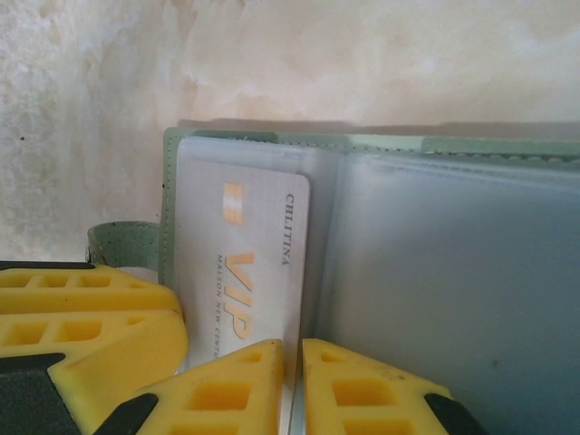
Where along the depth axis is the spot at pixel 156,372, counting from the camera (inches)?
4.1 in

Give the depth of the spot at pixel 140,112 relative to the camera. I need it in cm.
16.1 cm

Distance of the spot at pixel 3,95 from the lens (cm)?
34.5 cm

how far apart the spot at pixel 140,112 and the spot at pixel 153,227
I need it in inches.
2.1 in

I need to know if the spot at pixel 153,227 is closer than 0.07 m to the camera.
no

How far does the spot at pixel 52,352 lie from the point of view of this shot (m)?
0.084 m

